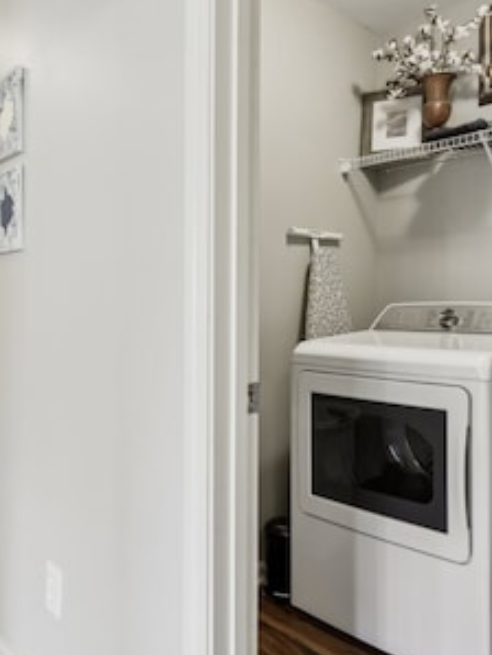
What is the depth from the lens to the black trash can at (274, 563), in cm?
216.6
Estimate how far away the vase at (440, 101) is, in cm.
226.8
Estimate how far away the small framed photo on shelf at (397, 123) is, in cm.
237.9
